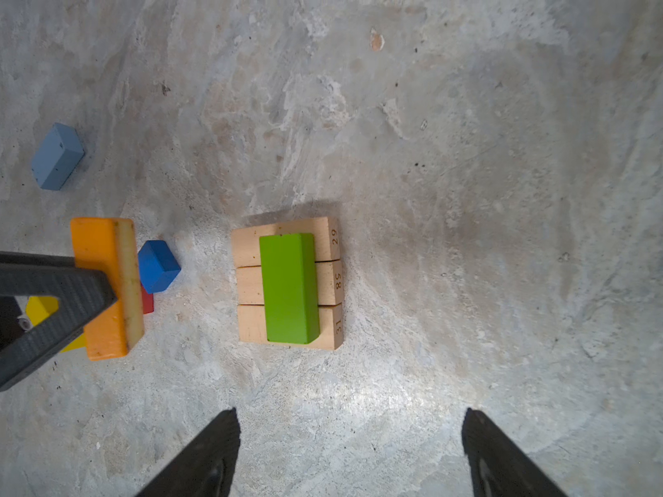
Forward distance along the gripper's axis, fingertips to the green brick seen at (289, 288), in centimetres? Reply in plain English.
The along-axis distance from the fingertips to the green brick seen at (289, 288) works out to 7.8 centimetres.
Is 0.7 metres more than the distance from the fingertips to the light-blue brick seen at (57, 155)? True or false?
true
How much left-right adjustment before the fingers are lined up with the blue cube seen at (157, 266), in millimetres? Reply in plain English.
Centering the tool tip on the blue cube seen at (157, 266) calls for a sideways translation of 150 millimetres to the left.
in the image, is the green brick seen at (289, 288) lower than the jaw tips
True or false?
False.
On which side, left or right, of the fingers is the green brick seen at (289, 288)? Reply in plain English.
With respect to the fingers, the green brick seen at (289, 288) is located on the left.
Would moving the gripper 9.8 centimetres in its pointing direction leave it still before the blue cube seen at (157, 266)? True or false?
true
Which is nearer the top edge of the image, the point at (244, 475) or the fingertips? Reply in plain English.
The fingertips are nearer the top of the image than the point at (244, 475).
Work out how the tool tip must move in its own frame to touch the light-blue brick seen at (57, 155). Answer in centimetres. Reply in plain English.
The hand-frame displacement from the fingertips to the light-blue brick seen at (57, 155) is 26.9 centimetres to the left, 5.9 centimetres up and 21.9 centimetres forward.
